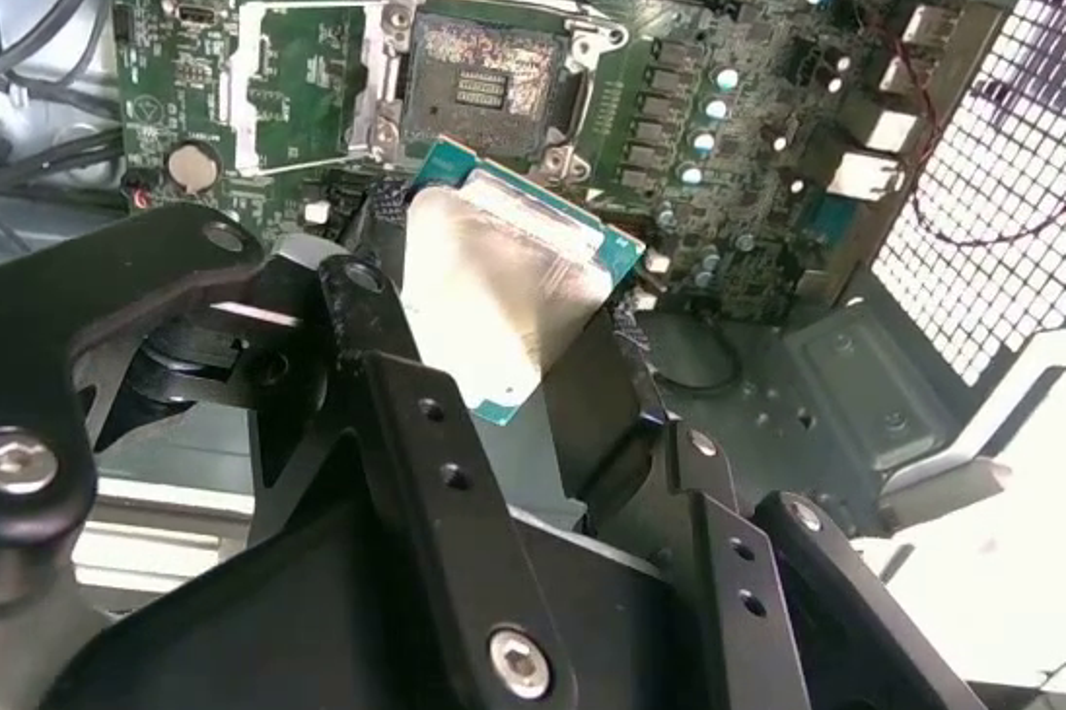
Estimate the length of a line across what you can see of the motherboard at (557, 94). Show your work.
Physical size ~ 30.5 cm
Edges: (121, 94), (913, 94)
Apparent size = 913 - 121 = 792 px
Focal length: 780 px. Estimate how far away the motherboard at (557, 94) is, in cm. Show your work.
Distance = focal length * physical size / apparent size = 780 * 30.5 / 792 = 30.0 cm
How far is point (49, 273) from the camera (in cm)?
8.1
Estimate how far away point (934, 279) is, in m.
0.27
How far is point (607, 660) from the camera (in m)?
0.07
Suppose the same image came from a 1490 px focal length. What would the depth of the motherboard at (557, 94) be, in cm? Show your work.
Distance = focal length * physical size / apparent size = 1490 * 30.5 / 792 = 57.4 cm
